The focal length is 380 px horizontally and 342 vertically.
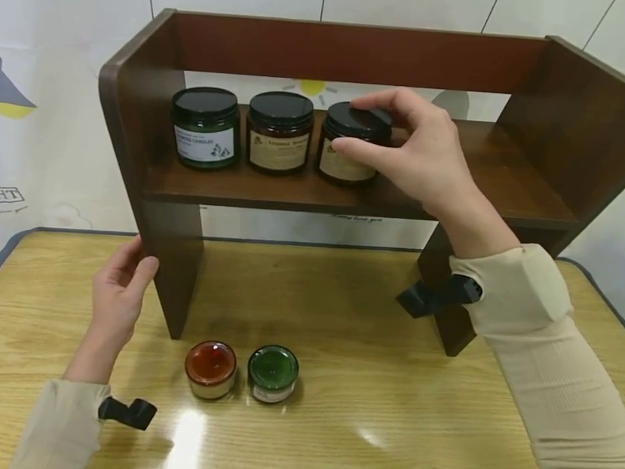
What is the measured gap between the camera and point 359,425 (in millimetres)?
469

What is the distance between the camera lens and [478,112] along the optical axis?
0.537m

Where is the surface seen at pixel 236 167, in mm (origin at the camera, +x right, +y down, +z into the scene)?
(-74, -73, 363)

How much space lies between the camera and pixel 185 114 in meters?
0.315

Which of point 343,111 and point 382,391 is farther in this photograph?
point 382,391

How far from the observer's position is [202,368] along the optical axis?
0.429 meters

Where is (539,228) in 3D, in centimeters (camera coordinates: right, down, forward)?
(20.0, -0.5, 36.0)

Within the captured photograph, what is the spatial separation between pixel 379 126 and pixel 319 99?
0.193 m

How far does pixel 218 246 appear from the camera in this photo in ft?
2.108

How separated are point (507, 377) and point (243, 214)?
1.494 ft

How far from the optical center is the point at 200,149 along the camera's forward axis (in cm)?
32.4

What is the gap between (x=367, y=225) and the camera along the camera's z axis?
0.651 meters

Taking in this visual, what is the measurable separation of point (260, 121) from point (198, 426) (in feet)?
1.271

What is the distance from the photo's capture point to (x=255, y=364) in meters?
0.438

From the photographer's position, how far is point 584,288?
0.693m

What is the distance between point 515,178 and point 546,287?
6.75 inches

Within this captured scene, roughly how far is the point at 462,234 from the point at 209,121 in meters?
0.230

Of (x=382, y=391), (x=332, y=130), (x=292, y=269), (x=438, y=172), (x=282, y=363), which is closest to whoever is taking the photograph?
(x=438, y=172)

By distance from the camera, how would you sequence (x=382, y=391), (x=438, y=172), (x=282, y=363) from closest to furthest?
(x=438, y=172), (x=282, y=363), (x=382, y=391)

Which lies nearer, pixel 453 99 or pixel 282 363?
pixel 282 363

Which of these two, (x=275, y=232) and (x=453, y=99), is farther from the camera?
(x=275, y=232)

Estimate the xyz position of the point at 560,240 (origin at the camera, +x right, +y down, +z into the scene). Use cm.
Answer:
(22.2, 0.6, 36.8)

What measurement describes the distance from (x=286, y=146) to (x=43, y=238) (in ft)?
1.774
